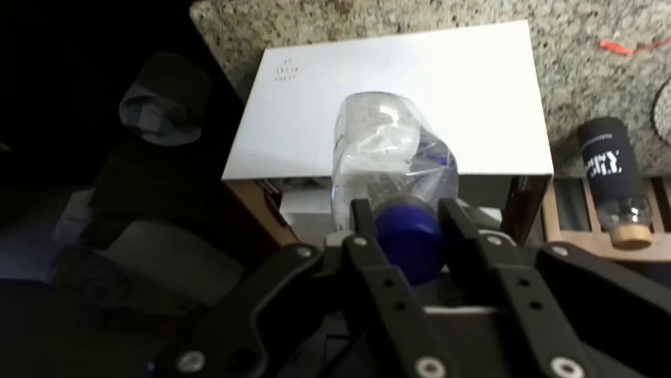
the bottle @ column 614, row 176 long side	222mm
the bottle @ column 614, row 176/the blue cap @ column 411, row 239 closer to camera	The blue cap
